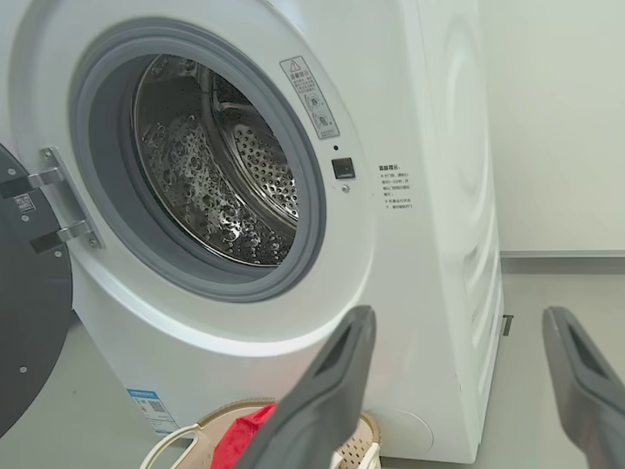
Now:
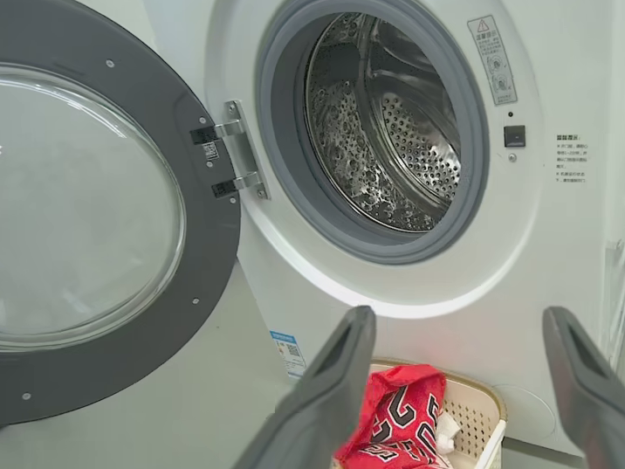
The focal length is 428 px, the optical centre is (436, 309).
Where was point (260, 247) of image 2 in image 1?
[100, 300]
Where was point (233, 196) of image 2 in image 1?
[58, 250]
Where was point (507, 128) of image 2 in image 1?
[335, 161]
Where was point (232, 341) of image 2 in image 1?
[94, 404]
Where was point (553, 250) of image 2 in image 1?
[398, 272]
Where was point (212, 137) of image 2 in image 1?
[26, 188]
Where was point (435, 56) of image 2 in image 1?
[253, 95]
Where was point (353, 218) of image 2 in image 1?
[203, 259]
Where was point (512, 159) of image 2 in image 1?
[345, 190]
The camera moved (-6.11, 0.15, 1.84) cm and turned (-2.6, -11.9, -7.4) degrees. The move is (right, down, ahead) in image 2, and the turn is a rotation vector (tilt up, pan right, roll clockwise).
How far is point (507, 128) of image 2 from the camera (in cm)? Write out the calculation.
Match in image 1: (335, 161)
Lens distortion: small
Corrected for the turn = (335, 161) rotated by (2.6, 11.9, 7.4) degrees = (445, 136)
Shift in x = 445 - 507 = -62 px
Pixels from centre = 445 - 436 = 9 px
Depth = (focal length × move right - pixels from centre × move ahead) / shift = (428 × (-6.11) - 9 × 1.84) / (-62) = (-2615.08 - 16.56) / (-62) = -2631.64 / (-62) = 42.4 cm
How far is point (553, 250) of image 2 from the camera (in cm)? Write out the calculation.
Match in image 1: (398, 272)
Lens distortion: small
Corrected for the turn = (398, 272) rotated by (2.6, 11.9, 7.4) degrees = (493, 253)
Shift in x = 493 - 553 = -60 px
Pixels from centre = 493 - 436 = 57 px
Depth = (focal length × move right - pixels from centre × move ahead) / shift = (428 × (-6.11) - 57 × 1.84) / (-60) = (-2615.08 - 104.88) / (-60) = -2719.96 / (-60) = 45.3 cm
